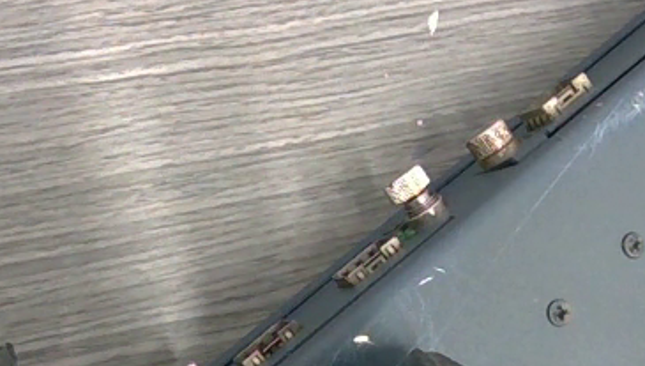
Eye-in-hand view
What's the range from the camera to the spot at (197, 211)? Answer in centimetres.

The depth is 18.8cm.

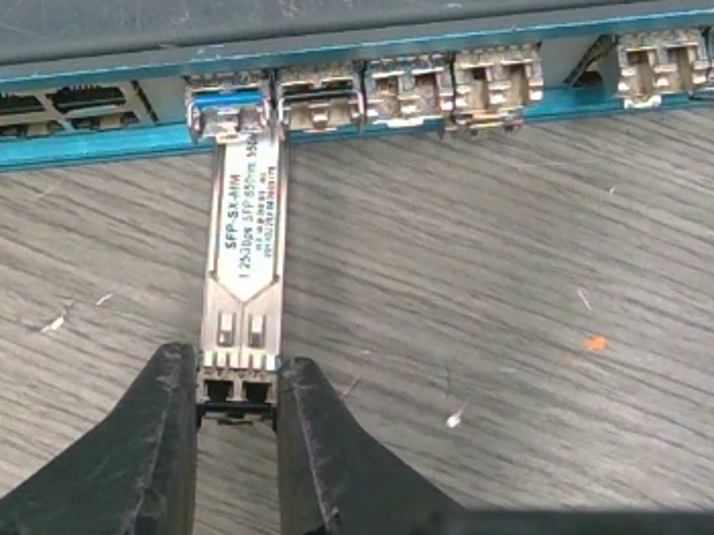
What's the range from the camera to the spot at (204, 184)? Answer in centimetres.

The depth is 16.9cm.

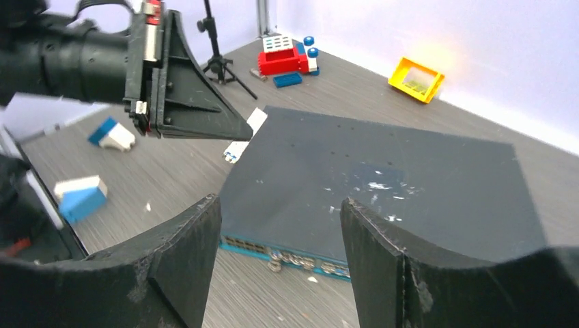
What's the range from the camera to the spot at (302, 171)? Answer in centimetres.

The depth is 45.6cm.

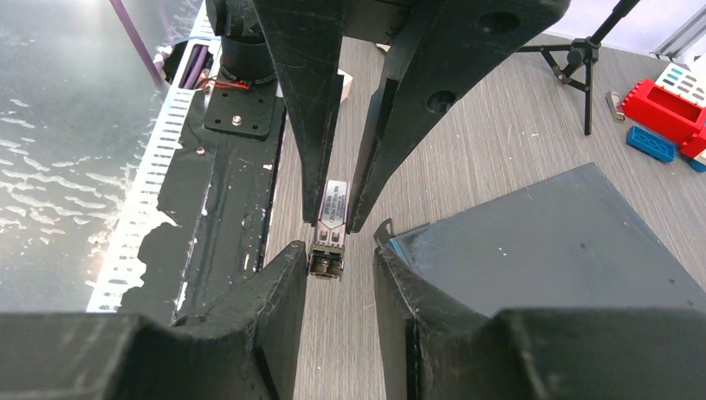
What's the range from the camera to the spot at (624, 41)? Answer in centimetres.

The depth is 73.3cm.

